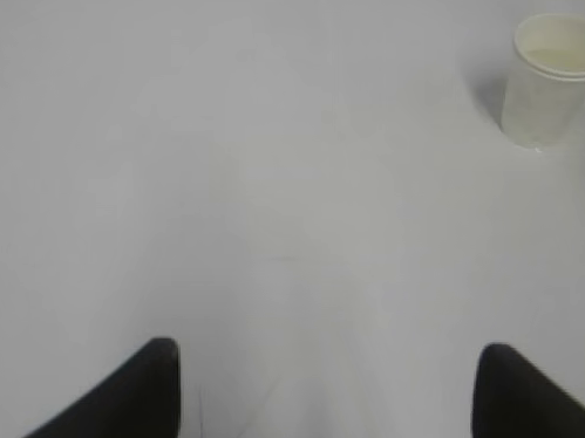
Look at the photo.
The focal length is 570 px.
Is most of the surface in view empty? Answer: Yes, it's mostly bare.
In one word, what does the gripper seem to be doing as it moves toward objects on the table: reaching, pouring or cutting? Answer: Reaching
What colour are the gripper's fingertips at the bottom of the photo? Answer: The gripper's fingertips are black.
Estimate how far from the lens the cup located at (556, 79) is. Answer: Roughly 0.376 m.
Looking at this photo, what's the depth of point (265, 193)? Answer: Roughly 0.429 m.
